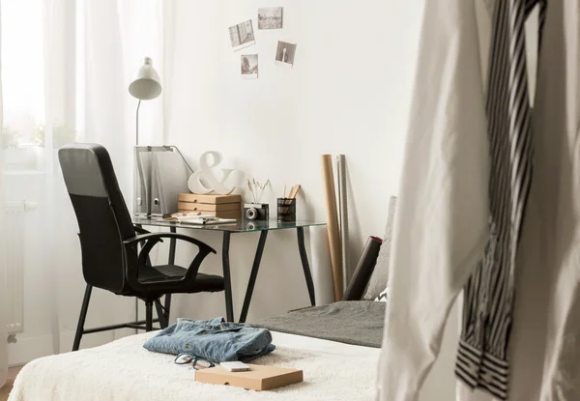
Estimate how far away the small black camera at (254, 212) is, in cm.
410.9
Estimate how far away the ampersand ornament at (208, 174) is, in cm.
435.2
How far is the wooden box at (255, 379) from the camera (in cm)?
206.2
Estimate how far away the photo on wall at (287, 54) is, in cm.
419.1
